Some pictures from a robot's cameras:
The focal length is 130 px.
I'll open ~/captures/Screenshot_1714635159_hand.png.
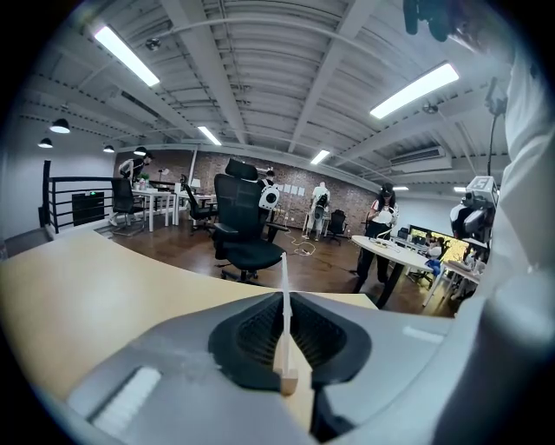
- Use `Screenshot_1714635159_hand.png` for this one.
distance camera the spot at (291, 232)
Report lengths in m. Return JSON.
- {"value_m": 4.09}
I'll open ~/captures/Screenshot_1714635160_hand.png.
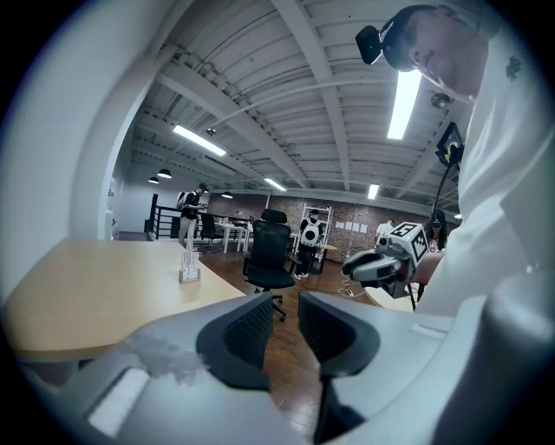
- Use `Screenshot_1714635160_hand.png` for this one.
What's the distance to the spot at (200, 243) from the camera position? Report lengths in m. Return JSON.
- {"value_m": 3.61}
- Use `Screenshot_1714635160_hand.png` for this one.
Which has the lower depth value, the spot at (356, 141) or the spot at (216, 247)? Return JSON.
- {"value": "spot at (356, 141)"}
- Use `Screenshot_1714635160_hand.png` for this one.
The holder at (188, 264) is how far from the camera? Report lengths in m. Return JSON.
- {"value_m": 0.53}
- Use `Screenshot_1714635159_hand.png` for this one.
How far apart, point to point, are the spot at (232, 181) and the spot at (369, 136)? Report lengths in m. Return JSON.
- {"value_m": 3.20}
